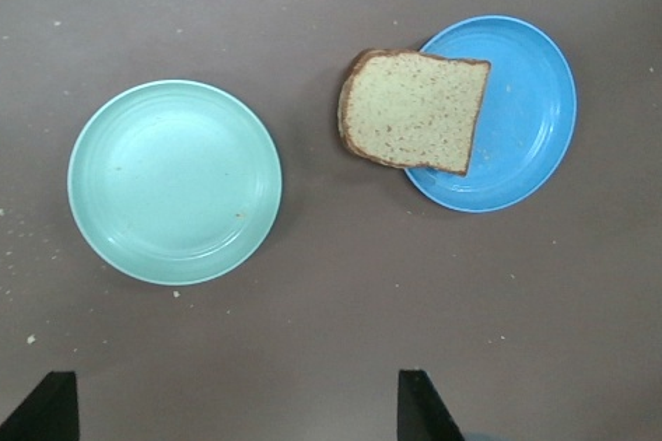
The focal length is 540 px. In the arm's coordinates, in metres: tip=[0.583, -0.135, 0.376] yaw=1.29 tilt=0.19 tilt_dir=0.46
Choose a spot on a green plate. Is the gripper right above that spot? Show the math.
Green plate: pixel (174, 182)
Where the gripper would land: (213, 153)
Error right in the picture ≈ -0.039 m
Error up in the picture ≈ -0.028 m
Picture right, in the arm's axes = (cos(yaw), sin(yaw)) = (cos(1.29), sin(1.29)) = (0.277, 0.961)
Picture up, in the arm's axes = (-sin(yaw), cos(yaw)) = (-0.961, 0.277)
Move = error right × picture right + error up × picture up = -0.039 × (0.277, 0.961) + (-0.028) × (-0.961, 0.277) = (0.016, -0.045) m
New position = tip + move = (0.583, -0.135) + (0.016, -0.045) = (0.599, -0.180) m
Length of the move = √(0.016² + (-0.045)²) = 0.048 m
Lined up (within 0.02 m)? 0.048 ≥ 0.02, so no
